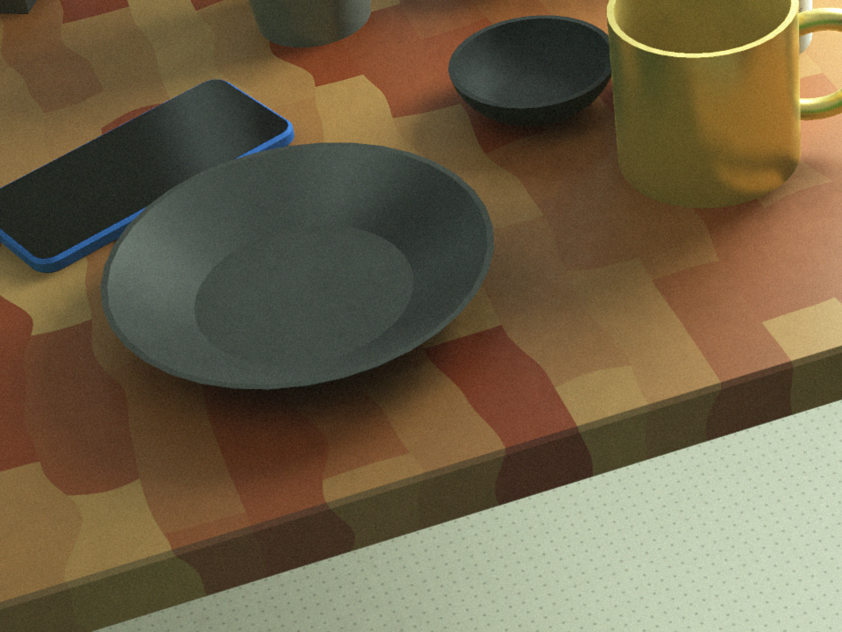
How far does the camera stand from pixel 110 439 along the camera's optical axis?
903 mm

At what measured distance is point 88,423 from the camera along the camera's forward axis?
91.3 centimetres

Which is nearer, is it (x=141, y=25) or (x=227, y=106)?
(x=227, y=106)

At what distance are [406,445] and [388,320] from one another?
7.6cm

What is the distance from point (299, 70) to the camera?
1106 mm

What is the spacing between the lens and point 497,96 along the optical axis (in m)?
1.058

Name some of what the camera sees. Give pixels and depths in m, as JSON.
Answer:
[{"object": "phone", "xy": [131, 172], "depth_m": 1.039}, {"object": "plate", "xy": [297, 265], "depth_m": 0.973}]

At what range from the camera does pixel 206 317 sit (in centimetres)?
95.2

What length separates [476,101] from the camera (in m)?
1.021

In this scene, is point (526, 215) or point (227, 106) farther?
point (227, 106)

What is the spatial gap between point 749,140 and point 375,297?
0.178m

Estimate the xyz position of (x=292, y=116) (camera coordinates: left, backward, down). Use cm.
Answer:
(6.4, -107.5, -9.9)

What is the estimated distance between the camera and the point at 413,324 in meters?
0.921

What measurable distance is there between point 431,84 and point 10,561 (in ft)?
1.157

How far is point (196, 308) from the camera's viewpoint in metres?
0.958

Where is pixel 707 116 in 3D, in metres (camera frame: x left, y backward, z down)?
(-0.125, -0.944, -0.087)

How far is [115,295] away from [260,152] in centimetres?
11.2

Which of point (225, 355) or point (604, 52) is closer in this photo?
point (225, 355)
